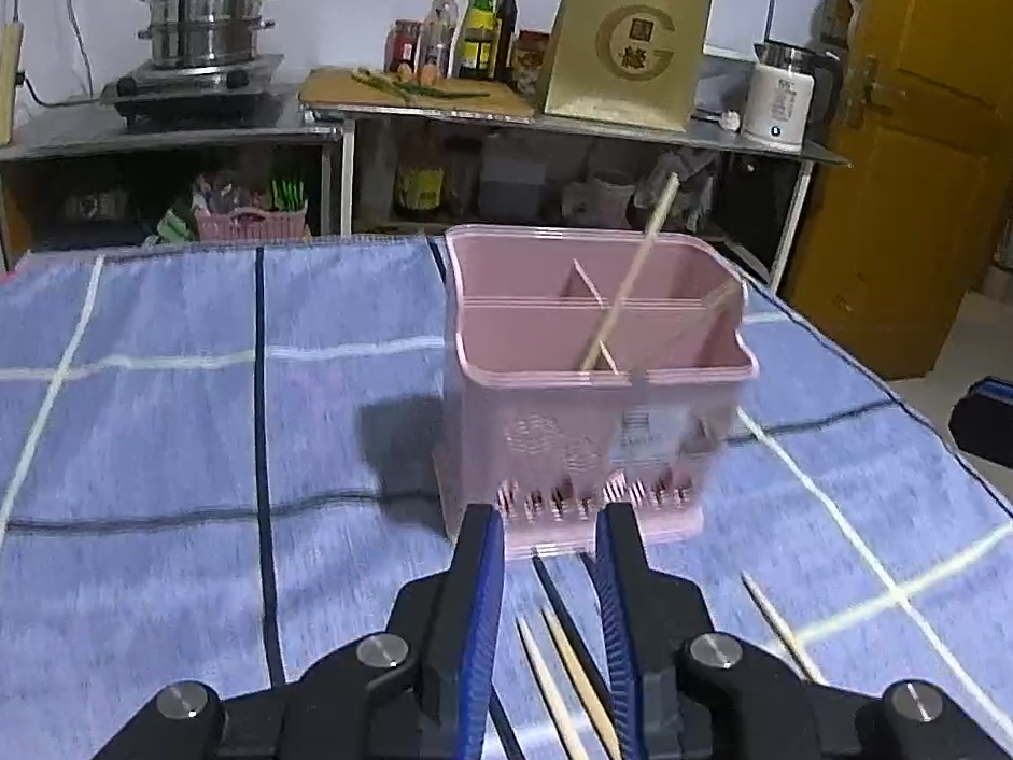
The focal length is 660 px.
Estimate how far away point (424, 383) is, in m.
0.448
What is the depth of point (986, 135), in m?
1.612
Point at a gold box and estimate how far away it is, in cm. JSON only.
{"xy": [625, 48], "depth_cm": 117.0}
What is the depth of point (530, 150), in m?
1.568
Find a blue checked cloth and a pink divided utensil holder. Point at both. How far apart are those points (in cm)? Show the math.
Blue checked cloth: at (57, 559), depth ≈ 25.7 cm
Pink divided utensil holder: at (548, 442), depth ≈ 30.4 cm
Gap across the image ≈ 26.2 cm
Depth gap = 30.4 - 25.7 = 4.7 cm
Distance = √(gap across the image² + depth gap²) = √(26.2² + 4.7²) = 26.6 cm
